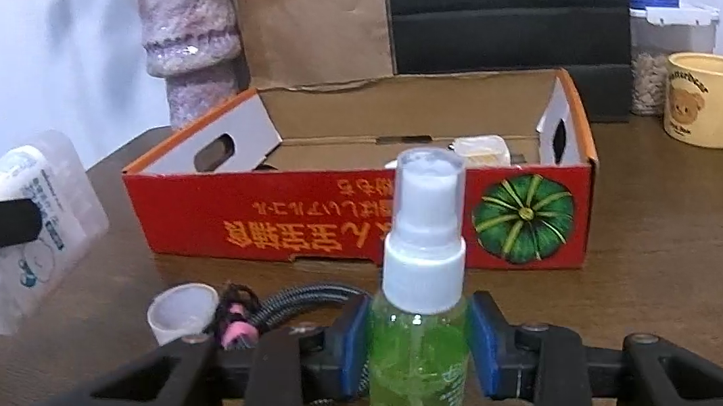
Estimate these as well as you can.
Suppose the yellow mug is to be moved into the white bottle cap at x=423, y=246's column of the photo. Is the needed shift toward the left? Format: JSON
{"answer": "yes"}
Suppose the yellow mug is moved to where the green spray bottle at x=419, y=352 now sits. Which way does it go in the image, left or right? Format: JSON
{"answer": "left"}
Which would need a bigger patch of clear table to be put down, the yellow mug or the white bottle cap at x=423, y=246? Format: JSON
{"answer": "the yellow mug"}
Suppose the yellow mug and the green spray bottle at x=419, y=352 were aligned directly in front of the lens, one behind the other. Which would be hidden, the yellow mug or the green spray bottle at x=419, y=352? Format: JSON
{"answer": "the yellow mug"}
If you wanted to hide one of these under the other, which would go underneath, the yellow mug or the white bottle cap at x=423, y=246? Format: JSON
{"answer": "the white bottle cap"}
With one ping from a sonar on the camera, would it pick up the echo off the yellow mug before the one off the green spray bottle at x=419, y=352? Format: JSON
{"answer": "no"}
